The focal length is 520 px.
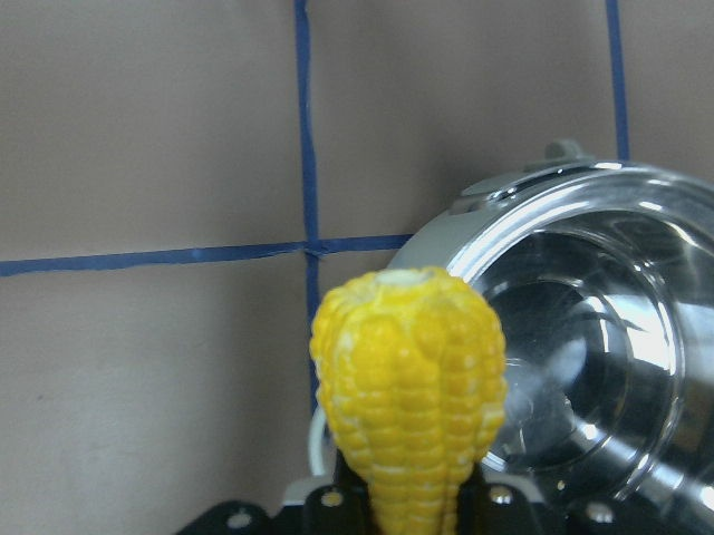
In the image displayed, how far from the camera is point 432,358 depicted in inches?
4.70

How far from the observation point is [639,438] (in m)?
0.355

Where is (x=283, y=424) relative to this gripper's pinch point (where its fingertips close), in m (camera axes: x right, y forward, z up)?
(-0.067, 0.209, -0.053)

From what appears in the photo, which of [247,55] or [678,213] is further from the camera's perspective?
[247,55]

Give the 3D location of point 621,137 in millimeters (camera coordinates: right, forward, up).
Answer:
(203, 400, 102)

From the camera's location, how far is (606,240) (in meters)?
0.331

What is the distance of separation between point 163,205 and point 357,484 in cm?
28.0

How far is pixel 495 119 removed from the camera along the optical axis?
0.386 metres

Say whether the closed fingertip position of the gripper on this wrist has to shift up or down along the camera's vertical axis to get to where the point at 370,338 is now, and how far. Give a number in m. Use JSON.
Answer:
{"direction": "up", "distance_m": 0.041}

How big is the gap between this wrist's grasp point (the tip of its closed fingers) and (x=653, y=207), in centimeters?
20.2

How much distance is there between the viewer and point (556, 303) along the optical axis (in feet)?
1.197

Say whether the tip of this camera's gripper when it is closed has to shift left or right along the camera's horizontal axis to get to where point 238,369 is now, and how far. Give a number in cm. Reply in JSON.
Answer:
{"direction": "left", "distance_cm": 9.8}

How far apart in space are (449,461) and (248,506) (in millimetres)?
48

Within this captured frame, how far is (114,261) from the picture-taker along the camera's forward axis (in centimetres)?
35.0

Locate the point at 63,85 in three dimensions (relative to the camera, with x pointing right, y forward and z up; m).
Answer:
(-0.198, 0.344, 0.123)

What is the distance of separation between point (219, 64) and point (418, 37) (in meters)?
0.144

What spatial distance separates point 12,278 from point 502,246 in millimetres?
313

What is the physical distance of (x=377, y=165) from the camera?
0.374 m

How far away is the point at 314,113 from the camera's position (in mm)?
367

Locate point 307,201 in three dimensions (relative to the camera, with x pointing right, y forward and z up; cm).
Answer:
(-3.7, 36.8, 4.9)

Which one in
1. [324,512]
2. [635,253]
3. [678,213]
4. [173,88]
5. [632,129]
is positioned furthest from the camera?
[632,129]

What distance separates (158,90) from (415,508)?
0.326 metres

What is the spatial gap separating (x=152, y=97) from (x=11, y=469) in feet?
0.879

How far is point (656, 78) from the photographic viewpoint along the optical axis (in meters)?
0.403

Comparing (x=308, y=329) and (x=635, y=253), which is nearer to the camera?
(x=635, y=253)

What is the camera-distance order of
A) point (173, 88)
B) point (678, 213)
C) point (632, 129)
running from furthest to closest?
point (632, 129)
point (173, 88)
point (678, 213)

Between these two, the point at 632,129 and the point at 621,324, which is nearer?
the point at 621,324
